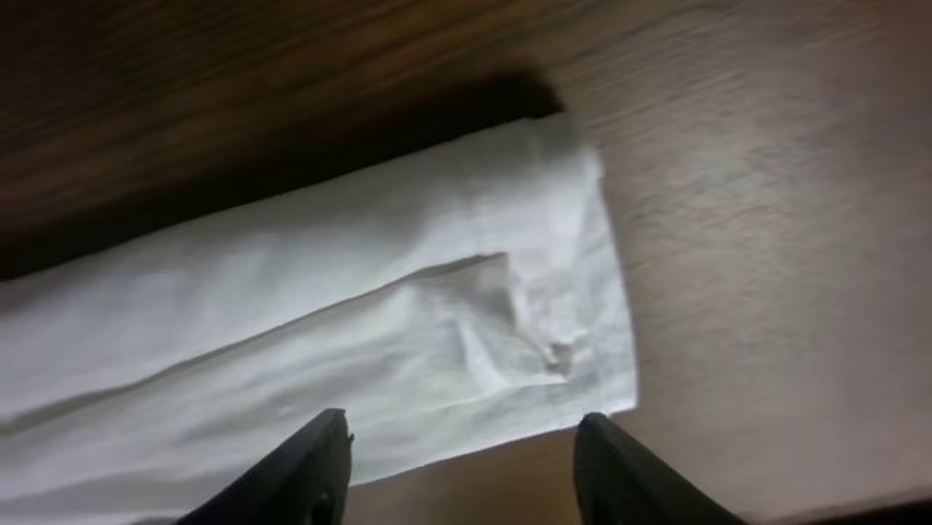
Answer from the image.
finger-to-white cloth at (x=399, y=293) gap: 0.065 meters
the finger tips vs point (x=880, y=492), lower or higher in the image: higher
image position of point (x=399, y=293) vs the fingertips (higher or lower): higher
